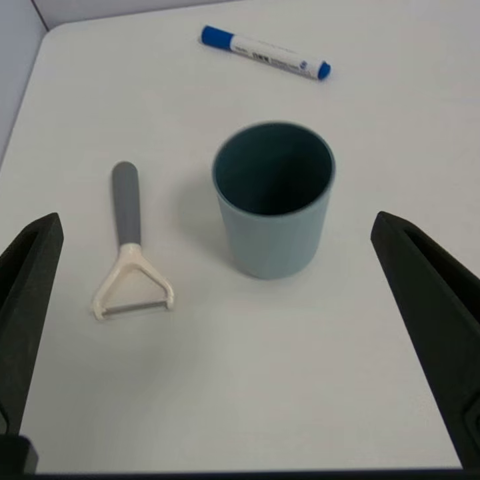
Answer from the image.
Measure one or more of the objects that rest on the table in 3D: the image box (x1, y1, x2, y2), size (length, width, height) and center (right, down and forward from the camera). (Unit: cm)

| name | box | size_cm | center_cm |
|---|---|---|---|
| blue-gray cup | [212, 123, 335, 279] | [7.2, 7.1, 10.8] | [2.2, -1.8, 30.5] |
| vegetable peeler | [92, 161, 174, 321] | [13.2, 6.2, 2.2] | [-8.7, -0.3, 35.6] |

